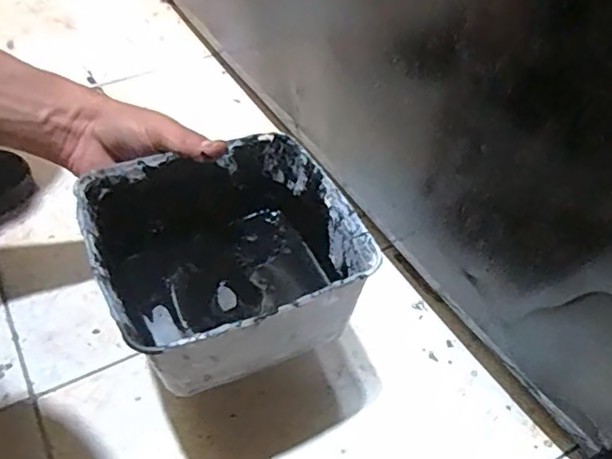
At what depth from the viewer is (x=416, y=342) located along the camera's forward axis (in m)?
0.471

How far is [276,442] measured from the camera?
16.36 inches

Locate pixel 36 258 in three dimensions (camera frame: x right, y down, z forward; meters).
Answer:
(-0.256, 0.032, 0.555)

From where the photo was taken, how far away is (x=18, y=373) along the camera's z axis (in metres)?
0.464

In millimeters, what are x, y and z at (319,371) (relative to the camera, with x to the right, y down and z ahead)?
(11, 118, 449)

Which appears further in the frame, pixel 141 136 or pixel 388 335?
pixel 388 335

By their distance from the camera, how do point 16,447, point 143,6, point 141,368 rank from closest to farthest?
1. point 16,447
2. point 141,368
3. point 143,6

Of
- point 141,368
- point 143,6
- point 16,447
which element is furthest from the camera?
point 143,6

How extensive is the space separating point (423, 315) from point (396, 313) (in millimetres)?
24

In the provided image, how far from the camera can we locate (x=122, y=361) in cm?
46.9

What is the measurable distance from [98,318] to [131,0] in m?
0.600

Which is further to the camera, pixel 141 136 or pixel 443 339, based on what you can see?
pixel 443 339

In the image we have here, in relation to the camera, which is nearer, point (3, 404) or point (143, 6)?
point (3, 404)

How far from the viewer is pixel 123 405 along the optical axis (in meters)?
0.441

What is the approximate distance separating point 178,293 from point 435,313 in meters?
0.225

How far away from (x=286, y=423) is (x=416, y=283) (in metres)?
0.184

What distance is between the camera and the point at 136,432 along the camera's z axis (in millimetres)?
425

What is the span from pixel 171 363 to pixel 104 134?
0.653 ft

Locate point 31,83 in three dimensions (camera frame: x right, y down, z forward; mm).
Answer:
(-192, -98, 432)

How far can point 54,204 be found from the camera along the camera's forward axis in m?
0.606

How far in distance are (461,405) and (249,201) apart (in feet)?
0.766

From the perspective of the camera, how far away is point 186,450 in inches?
16.25

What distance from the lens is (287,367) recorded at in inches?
17.76
